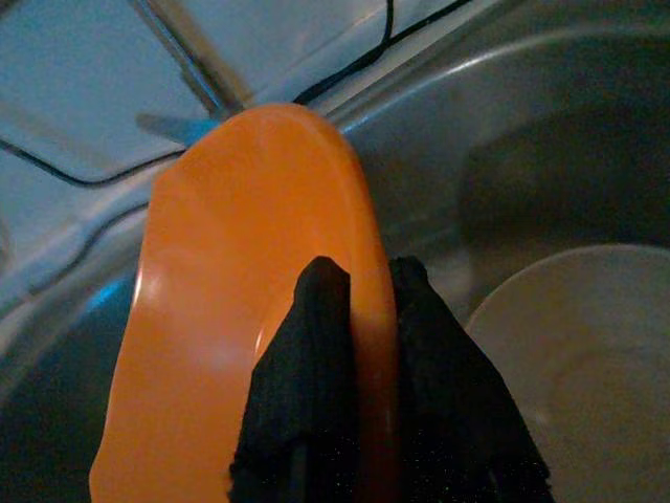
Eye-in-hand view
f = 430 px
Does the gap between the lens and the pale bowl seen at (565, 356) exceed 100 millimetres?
Yep.
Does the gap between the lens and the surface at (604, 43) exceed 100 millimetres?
Yep.
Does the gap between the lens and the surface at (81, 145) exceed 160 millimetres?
Yep.
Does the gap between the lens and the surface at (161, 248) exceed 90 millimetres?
Yep.
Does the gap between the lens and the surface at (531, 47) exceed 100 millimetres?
Yep.
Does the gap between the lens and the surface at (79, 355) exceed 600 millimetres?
Nope.
